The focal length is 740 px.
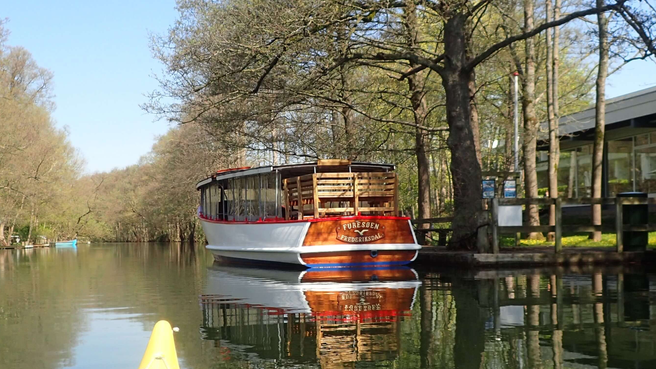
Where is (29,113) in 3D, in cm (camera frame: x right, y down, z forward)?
(-2018, -482, 4976)

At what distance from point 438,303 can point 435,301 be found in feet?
1.18

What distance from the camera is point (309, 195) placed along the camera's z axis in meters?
20.4

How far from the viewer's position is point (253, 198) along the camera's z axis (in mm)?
23929

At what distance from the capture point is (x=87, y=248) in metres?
62.8

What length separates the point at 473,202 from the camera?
1867 centimetres

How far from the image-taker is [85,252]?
4924 cm

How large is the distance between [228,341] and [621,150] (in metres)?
27.5

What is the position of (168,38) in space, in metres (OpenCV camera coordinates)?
(-5.32, -4.85, 24.96)

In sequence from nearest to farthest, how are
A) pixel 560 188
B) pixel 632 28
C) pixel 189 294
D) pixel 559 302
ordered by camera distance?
pixel 559 302 < pixel 189 294 < pixel 632 28 < pixel 560 188

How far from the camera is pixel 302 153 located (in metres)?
28.1

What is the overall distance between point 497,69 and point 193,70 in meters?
10.6

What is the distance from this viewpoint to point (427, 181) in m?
24.6

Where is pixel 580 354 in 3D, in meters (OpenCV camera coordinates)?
(2.40, 1.62, 7.12)

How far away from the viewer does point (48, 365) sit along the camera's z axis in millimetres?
7030

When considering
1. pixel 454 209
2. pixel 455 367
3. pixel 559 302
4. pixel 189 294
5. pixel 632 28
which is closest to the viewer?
pixel 455 367

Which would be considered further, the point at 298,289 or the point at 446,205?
the point at 446,205

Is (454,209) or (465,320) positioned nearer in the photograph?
(465,320)

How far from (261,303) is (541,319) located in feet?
15.2

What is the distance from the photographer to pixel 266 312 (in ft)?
35.7

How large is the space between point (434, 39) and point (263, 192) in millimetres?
7196

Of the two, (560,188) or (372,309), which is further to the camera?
(560,188)

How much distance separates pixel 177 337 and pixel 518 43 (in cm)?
1989
